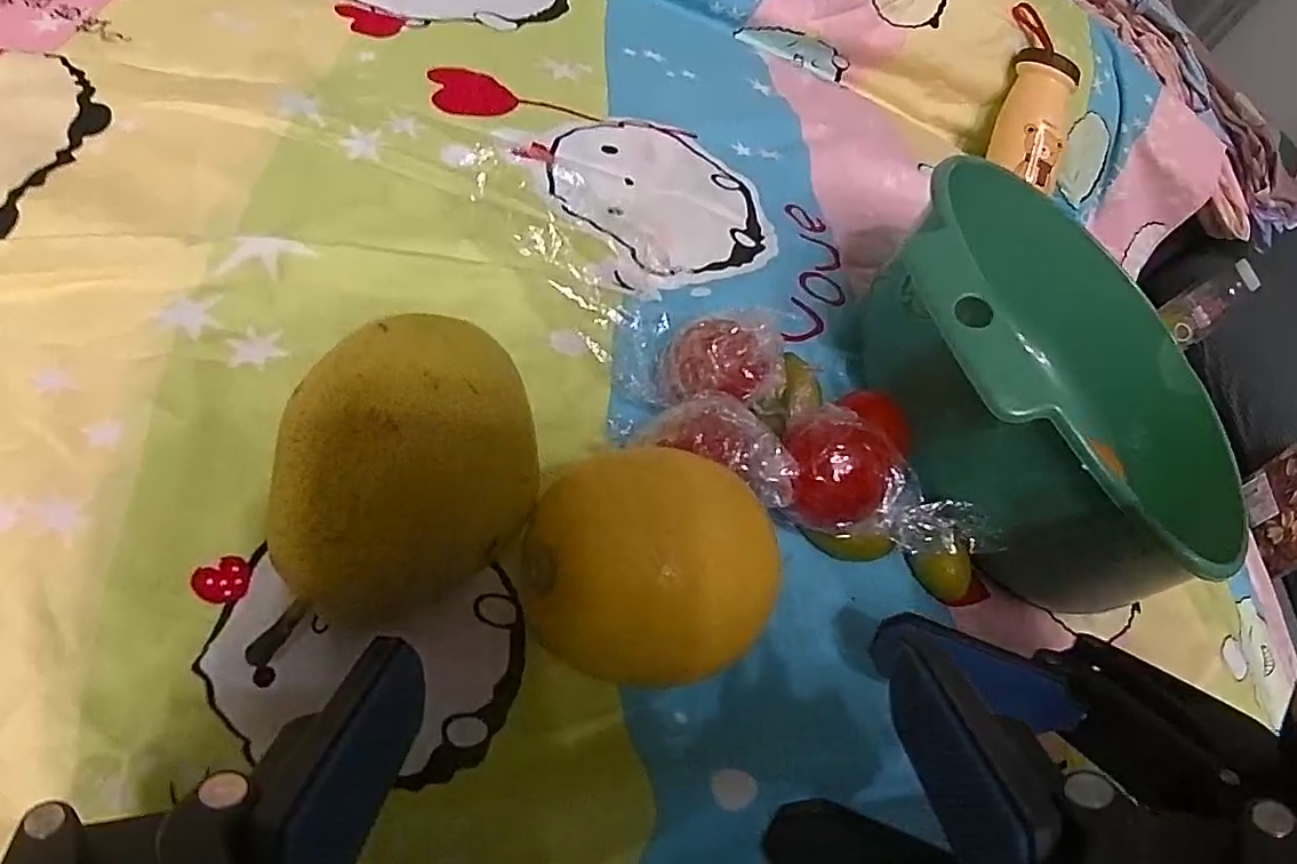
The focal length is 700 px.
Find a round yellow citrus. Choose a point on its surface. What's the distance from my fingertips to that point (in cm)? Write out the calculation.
Where the fingertips would meet: at (666, 643), depth ≈ 13.1 cm
Round yellow citrus: at (655, 567), depth ≈ 13.0 cm
Ahead = object depth - fingertip depth = 13.0 - 13.1 = -0.1 cm
Right of the fingertips ≈ -0.2 cm
Down from the fingertips ≈ -1.5 cm
Straight-line distance = sqrt(ahead^2 + right^2 + down^2) = sqrt((-0.1)^2 + (-0.2)^2 + (-1.5)^2) = 1.5 cm
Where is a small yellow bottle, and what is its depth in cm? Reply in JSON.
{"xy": [1038, 110], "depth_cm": 49.1}
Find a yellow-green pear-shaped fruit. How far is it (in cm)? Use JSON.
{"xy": [403, 464], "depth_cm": 11.4}
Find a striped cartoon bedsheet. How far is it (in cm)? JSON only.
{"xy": [95, 264], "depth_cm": 13.9}
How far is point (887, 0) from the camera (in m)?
0.452
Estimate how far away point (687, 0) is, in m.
0.446
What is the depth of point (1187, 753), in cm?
12.1
